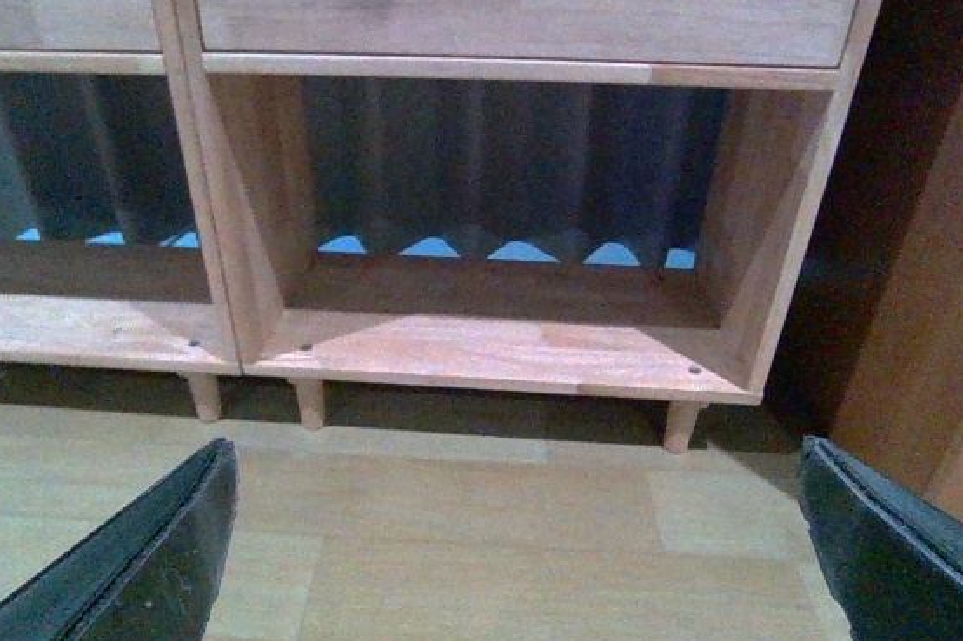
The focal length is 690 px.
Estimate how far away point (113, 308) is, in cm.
91.5
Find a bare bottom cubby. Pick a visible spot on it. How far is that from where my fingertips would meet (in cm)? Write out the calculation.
Where the fingertips would meet: at (511, 466), depth ≈ 10.0 cm
Bare bottom cubby: at (687, 337), depth ≈ 86.5 cm
Ahead = object depth - fingertip depth = 86.5 - 10.0 = 76.5 cm
Right of the fingertips ≈ 28.0 cm
Down from the fingertips ≈ 1.2 cm
Distance = sqrt(ahead^2 + right^2 + down^2) = sqrt(76.5^2 + 28.0^2 + 1.2^2) = 81.5 cm
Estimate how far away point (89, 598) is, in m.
0.068
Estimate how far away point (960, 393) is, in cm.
62.6
